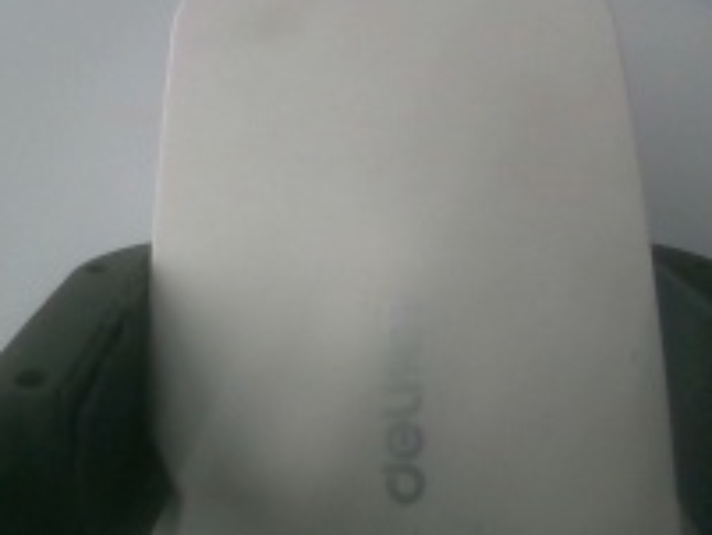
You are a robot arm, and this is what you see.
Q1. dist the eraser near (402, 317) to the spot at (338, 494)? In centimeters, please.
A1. 2.1 cm

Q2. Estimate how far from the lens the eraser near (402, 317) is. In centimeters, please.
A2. 8.9 cm

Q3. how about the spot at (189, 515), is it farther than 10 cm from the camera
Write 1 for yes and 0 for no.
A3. 0

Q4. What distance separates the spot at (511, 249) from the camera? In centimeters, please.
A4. 9.1 cm

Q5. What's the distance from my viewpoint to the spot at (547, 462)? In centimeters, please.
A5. 8.5 cm

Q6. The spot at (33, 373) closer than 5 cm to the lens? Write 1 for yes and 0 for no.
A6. 0

